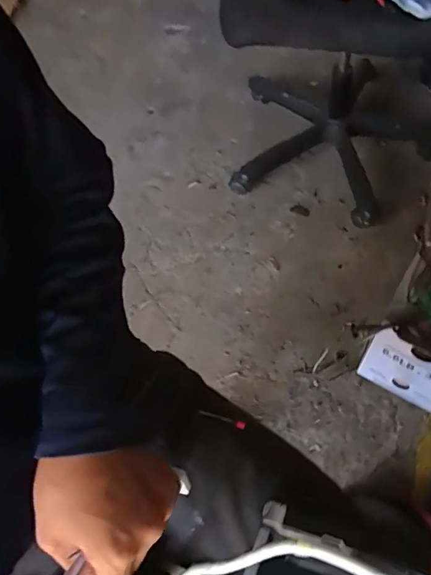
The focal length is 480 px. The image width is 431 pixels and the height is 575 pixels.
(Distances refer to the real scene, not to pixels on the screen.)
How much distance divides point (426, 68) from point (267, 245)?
80.1 centimetres

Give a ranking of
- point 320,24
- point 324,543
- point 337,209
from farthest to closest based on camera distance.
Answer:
point 337,209, point 320,24, point 324,543

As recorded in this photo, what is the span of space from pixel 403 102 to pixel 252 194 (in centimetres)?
64.2

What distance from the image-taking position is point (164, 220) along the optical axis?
135.6cm

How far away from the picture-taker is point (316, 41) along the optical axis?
0.905 meters

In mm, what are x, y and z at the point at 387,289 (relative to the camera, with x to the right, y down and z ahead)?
(443, 6, 1162)

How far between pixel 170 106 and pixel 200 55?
0.242 m

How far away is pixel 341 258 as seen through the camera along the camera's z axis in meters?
1.234

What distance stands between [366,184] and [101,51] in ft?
3.419

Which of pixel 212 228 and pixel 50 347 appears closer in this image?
pixel 50 347

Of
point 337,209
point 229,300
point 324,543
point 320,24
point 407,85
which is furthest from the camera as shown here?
point 407,85

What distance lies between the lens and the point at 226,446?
459 mm

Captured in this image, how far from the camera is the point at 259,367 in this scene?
1.119m

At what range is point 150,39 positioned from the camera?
5.686 feet

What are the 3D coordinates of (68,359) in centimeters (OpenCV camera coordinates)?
(-10.0, 5.3, 35.8)

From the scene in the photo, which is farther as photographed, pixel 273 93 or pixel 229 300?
pixel 273 93

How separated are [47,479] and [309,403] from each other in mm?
801

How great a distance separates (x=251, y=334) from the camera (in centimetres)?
115.9

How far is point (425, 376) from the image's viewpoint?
87.0 cm

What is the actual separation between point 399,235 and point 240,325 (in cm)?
51.9

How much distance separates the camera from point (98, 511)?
1.088 ft

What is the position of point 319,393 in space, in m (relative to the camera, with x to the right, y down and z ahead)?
(0.246, 0.247, 1.062)

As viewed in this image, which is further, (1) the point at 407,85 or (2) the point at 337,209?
(1) the point at 407,85
